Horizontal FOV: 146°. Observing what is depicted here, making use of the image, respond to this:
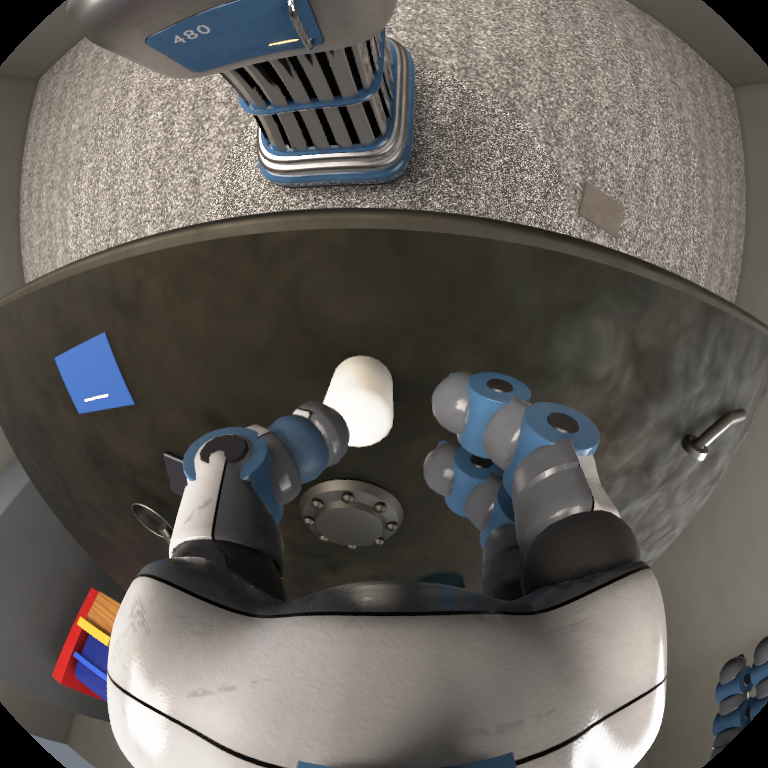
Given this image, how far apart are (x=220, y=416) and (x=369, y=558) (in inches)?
9.76

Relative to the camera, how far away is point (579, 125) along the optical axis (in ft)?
2.157

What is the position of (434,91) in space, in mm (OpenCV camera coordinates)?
(170, -987, 661)

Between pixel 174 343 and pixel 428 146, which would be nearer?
pixel 174 343

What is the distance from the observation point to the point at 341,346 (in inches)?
8.10

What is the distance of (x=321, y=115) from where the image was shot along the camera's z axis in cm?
46.8

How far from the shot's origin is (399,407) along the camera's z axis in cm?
22.8

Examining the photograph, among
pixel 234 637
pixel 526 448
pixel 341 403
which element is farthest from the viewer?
pixel 341 403

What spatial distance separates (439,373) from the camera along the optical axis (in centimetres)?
21.4

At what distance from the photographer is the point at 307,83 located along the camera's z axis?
343 mm

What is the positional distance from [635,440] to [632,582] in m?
0.330

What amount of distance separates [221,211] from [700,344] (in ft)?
4.224

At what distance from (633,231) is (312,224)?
4.530 ft

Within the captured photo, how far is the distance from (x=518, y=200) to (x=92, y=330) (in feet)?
3.784

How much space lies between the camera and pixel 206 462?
0.069m

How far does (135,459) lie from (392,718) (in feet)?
1.323

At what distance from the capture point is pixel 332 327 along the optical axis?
199 mm

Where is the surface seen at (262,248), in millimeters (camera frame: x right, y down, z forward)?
(-80, -89, 174)

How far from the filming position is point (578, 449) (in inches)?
2.37

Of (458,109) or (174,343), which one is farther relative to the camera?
(458,109)

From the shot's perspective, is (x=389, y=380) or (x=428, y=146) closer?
(x=389, y=380)

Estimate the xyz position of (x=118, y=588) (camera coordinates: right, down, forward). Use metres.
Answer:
(-2.044, 1.574, 1.265)

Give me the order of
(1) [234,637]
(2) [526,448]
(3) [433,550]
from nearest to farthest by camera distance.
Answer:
(1) [234,637], (2) [526,448], (3) [433,550]
